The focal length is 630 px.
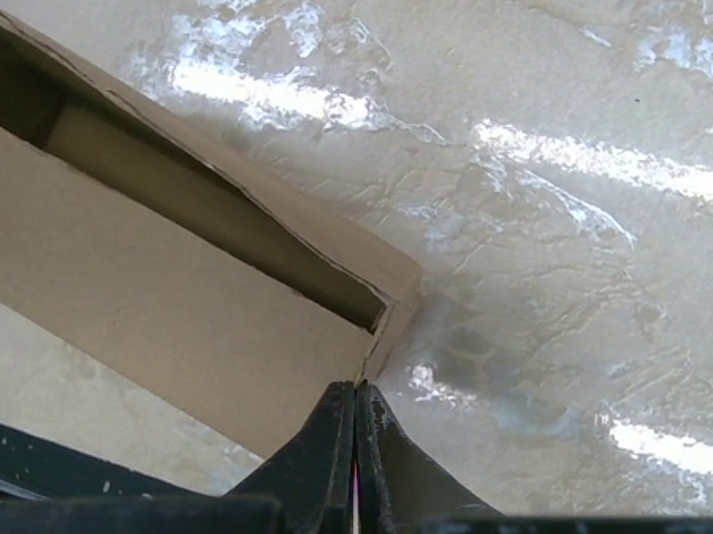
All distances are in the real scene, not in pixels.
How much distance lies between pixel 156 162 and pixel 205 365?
12.2 cm

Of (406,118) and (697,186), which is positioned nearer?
(697,186)

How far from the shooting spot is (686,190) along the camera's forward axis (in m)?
0.231

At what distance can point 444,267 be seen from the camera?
0.835 ft

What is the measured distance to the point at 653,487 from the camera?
23.6 cm

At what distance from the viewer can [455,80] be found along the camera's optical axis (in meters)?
0.251

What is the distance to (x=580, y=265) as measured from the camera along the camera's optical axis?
241mm

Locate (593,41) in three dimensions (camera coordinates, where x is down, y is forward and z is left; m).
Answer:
(-0.083, 0.238, -0.088)

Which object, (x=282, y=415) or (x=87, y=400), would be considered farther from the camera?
(x=87, y=400)

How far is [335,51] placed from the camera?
0.263m

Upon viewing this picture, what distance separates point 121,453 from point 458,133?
216mm

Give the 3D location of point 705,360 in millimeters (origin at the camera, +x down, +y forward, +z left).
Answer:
(35, 231, -132)

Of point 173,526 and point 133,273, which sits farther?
point 133,273

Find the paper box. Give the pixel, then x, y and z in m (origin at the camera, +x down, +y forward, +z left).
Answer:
(80, 265), at (0.000, 0.183, 0.081)

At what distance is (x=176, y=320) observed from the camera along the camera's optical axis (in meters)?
0.178

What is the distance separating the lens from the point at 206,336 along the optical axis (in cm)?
17.7

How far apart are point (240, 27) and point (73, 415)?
0.199 meters

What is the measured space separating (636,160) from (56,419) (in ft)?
0.945
